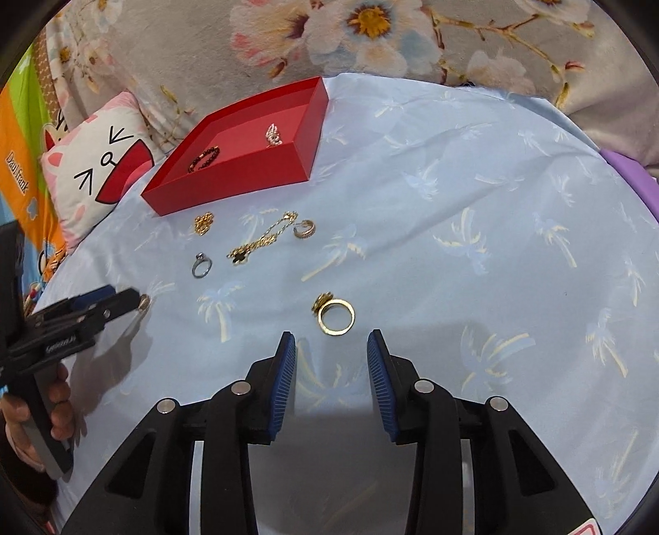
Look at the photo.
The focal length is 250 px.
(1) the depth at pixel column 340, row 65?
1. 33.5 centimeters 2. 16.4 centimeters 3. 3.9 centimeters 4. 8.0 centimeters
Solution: 1
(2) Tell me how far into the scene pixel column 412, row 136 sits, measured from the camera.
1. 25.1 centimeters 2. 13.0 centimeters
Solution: 1
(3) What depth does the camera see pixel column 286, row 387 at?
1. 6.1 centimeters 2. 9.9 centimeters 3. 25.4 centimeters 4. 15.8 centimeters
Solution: 2
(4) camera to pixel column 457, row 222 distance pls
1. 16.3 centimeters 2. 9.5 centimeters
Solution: 1
